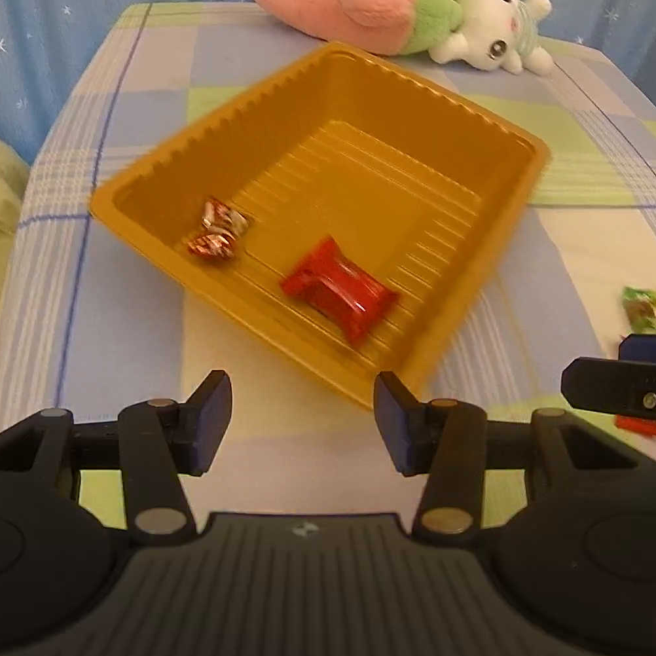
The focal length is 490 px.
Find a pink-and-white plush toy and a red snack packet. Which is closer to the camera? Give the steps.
Pink-and-white plush toy: at (402, 12), depth ≈ 45.6 cm
Red snack packet: at (340, 291), depth ≈ 28.5 cm
Comparison: 28.5 < 45.6
Answer: red snack packet
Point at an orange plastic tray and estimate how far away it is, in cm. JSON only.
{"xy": [496, 243], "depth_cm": 27.4}
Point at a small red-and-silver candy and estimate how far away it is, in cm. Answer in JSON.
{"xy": [215, 240], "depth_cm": 31.5}
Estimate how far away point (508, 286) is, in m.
0.34
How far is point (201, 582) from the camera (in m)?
0.05
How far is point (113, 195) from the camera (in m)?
0.27
